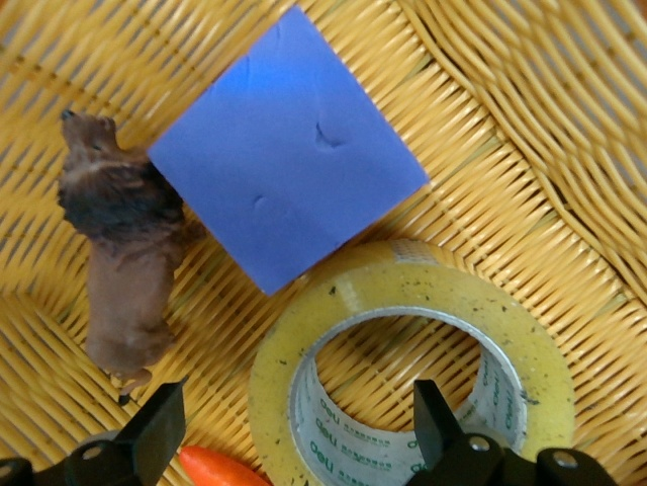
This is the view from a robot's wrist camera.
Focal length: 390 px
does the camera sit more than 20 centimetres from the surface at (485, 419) No.
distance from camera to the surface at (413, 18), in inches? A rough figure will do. 6 inches.
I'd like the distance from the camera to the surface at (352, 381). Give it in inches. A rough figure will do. 7 inches.
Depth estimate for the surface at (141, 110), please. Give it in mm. 160 millimetres.
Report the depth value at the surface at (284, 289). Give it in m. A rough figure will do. 0.17 metres.
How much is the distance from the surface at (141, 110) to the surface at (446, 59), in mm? 122 millimetres.
